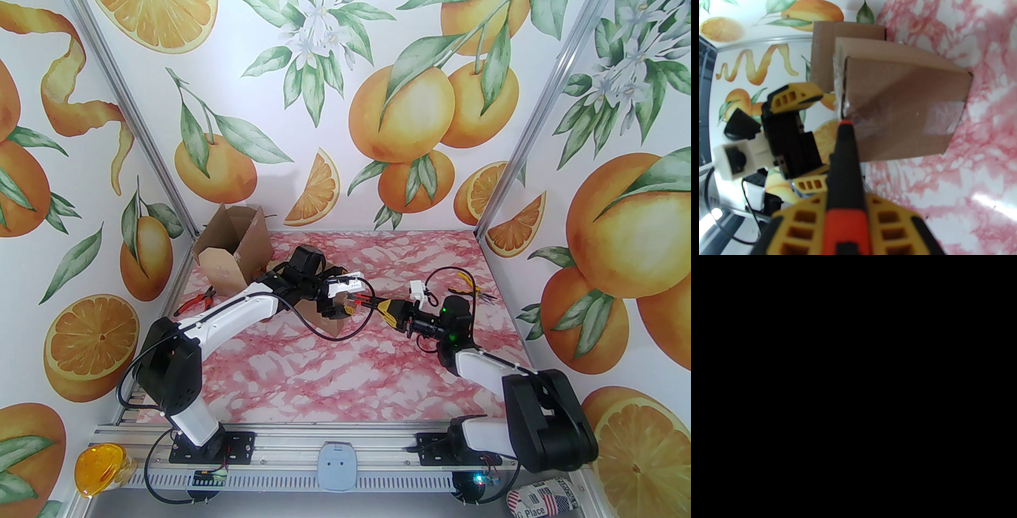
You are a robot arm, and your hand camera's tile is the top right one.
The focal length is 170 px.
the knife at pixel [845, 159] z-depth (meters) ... 0.082
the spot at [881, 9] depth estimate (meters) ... 0.503
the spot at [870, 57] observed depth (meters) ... 0.142
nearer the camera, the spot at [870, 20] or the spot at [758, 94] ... spot at [870, 20]
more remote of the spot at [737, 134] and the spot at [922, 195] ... spot at [922, 195]
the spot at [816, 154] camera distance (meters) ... 0.230
